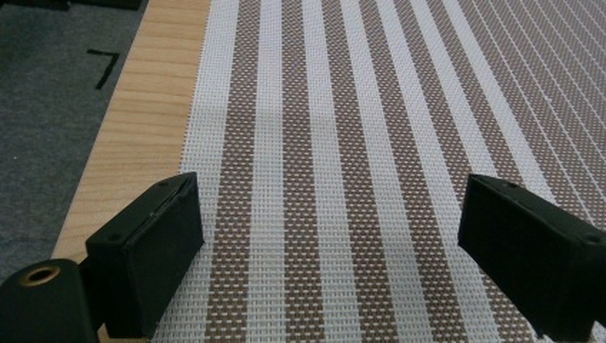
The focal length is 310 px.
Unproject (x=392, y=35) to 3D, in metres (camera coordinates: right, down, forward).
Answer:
(0.049, -0.075, 0.169)

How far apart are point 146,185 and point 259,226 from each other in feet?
0.137

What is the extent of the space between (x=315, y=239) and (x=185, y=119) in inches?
2.71

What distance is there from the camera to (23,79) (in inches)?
34.55

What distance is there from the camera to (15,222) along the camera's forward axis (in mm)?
680

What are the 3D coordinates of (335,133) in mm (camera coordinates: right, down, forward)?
(13, -16, 129)

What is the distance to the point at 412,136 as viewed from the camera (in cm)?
13.4

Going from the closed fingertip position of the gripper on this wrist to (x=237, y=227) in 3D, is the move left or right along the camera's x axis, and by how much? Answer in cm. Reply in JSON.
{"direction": "left", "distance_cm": 3.1}

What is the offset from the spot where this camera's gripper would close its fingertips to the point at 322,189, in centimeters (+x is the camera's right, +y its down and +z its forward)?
(-0.3, -0.1, 0.1)

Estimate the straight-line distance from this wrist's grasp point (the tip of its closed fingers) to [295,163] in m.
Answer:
0.017

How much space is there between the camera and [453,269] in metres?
0.106

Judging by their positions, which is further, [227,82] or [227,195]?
[227,82]

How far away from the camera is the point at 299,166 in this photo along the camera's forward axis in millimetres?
118

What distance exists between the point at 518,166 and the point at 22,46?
1.297 meters

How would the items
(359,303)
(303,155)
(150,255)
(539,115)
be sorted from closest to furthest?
1. (150,255)
2. (359,303)
3. (303,155)
4. (539,115)

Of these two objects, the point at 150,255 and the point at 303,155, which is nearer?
the point at 150,255

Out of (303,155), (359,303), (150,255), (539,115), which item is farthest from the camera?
(539,115)

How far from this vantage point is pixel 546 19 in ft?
0.666

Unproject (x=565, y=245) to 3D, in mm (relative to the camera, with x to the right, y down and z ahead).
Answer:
(51, 14, 60)

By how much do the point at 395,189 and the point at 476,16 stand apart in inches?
5.76

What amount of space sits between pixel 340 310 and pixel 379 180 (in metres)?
0.050

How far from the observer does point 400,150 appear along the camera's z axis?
129 millimetres

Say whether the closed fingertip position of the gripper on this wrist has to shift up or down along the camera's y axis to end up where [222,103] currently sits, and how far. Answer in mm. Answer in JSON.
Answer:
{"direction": "up", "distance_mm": 36}

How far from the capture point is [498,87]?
15.9 cm

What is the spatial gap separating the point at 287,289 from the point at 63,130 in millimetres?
966

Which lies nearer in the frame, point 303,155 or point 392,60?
point 303,155

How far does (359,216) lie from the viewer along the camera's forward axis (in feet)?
0.364
